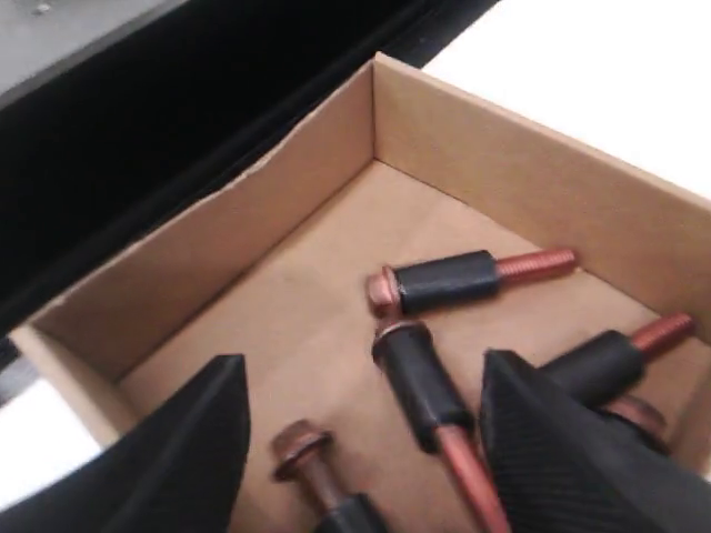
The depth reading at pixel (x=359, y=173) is 227 millimetres.
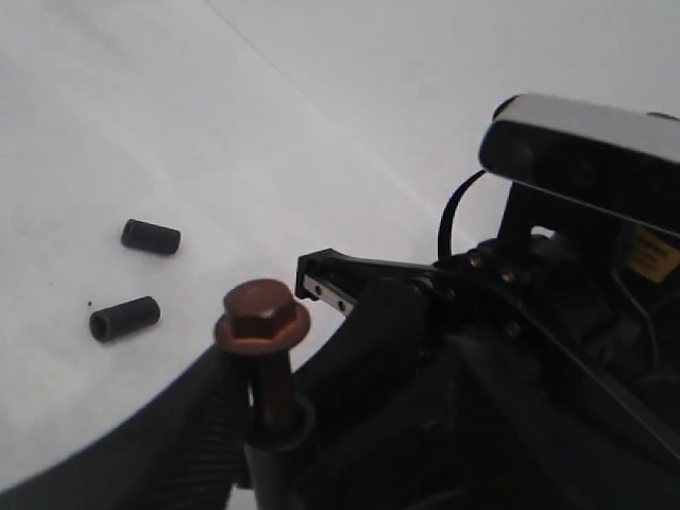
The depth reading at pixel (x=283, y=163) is 557 millimetres.
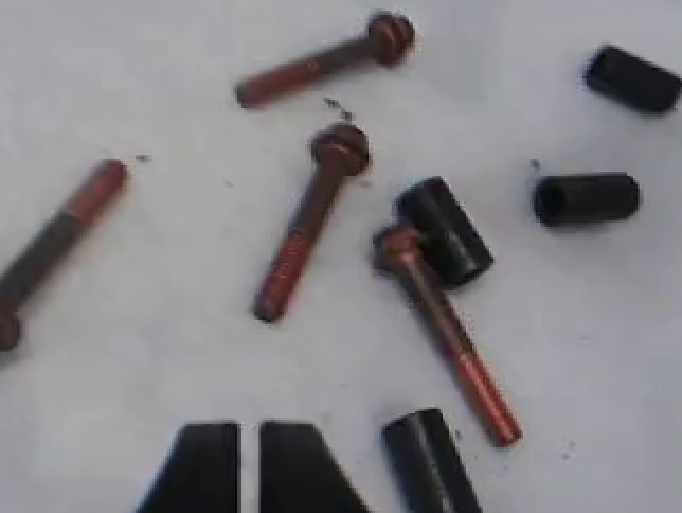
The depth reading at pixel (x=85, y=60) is 323 millimetres.
